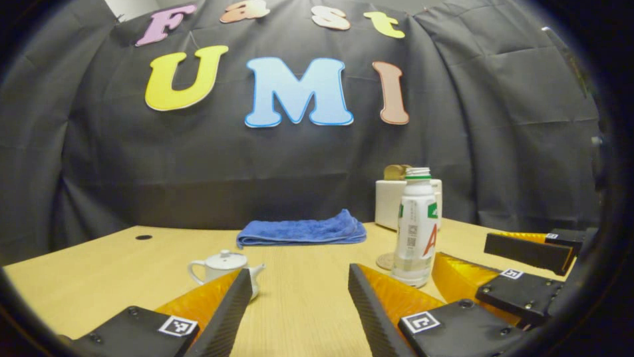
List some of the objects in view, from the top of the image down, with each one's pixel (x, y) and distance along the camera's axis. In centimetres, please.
- blue letter M: [321, 80], 73.9 cm
- yellow letter U: [159, 95], 67.2 cm
- brown letter I: [393, 112], 75.9 cm
- blue towel: [342, 228], 58.8 cm
- white plastic bottle: [414, 252], 26.4 cm
- round wooden coaster: [385, 261], 38.9 cm
- white teapot: [218, 265], 26.9 cm

